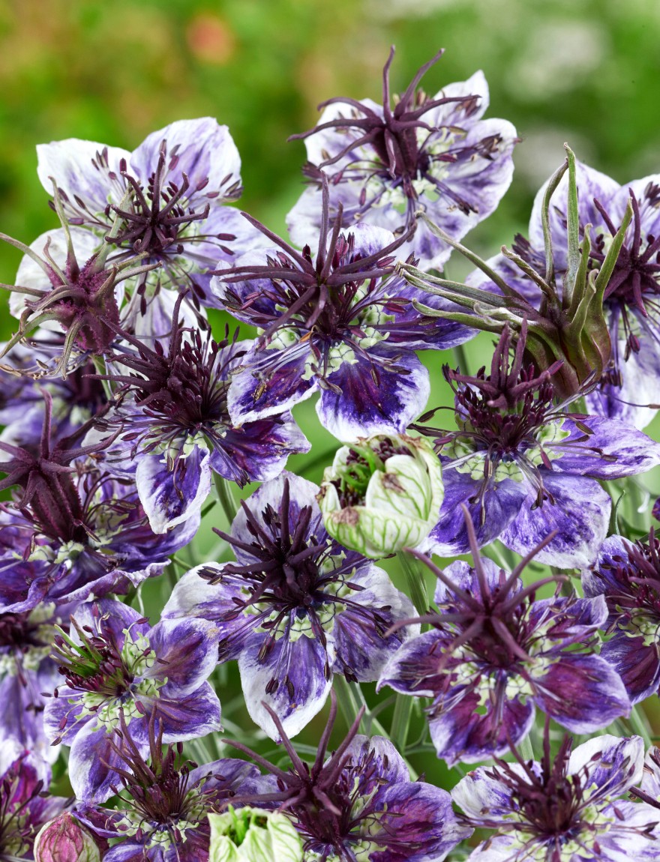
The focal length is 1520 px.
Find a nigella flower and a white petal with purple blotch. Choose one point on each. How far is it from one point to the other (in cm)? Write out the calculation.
Nigella flower: pixel (292, 605), depth ≈ 25.2 cm
White petal with purple blotch: pixel (171, 492), depth ≈ 25.7 cm
Offset across the image ≈ 2.8 cm
Depth offset = 25.7 - 25.2 = 0.5 cm
Straight-line distance = √(offset across the image² + depth offset²) = √(2.8² + 0.5²) = 2.8 cm
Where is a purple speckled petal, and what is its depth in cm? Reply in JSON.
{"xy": [566, 519], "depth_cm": 24.8}
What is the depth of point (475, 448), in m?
0.254
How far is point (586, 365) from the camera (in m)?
0.248
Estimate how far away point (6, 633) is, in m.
0.292
